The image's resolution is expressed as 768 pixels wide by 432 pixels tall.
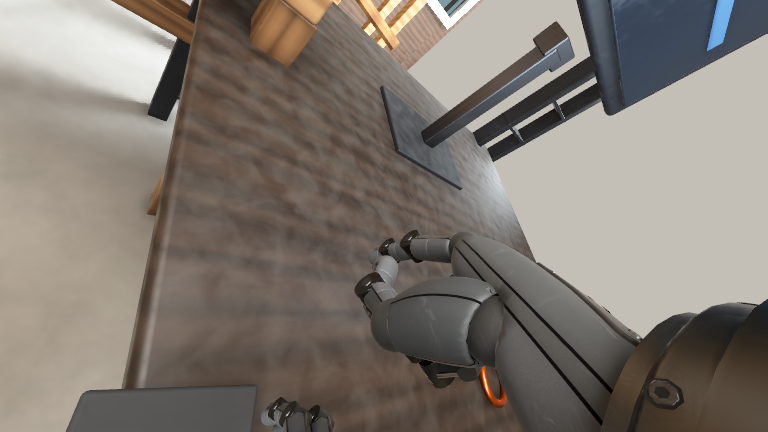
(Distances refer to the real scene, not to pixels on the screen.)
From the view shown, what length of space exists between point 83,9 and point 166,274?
4.785 feet

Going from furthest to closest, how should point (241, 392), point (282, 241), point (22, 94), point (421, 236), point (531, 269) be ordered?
1. point (22, 94)
2. point (282, 241)
3. point (241, 392)
4. point (421, 236)
5. point (531, 269)

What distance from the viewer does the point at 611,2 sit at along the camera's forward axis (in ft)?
1.88

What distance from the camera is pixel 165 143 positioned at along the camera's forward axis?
106.7 cm

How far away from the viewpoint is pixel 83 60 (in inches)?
38.70

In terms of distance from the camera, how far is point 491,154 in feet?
5.70

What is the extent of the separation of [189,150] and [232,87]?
0.497ft

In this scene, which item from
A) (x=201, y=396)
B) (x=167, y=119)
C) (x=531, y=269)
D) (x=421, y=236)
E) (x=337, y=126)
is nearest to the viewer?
(x=531, y=269)

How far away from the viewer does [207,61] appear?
42.4 centimetres

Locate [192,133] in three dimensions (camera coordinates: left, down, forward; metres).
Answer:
(0.241, -0.104, 0.357)

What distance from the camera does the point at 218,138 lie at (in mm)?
381

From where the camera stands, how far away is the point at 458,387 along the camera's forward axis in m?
0.53

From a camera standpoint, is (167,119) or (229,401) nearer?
(229,401)

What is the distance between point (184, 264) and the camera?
0.29 metres

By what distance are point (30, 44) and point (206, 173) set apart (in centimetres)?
115.6

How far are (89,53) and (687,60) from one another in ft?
6.16

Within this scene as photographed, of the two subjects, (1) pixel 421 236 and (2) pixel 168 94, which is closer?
(1) pixel 421 236

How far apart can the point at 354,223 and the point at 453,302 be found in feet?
1.44

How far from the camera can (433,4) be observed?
2223 mm

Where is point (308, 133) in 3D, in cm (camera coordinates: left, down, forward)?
(14.0, -15.3, 52.6)

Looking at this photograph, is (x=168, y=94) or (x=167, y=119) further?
(x=167, y=119)

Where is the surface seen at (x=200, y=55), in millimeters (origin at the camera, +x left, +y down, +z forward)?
(272, -238, 419)

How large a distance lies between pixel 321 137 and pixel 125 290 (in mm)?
762
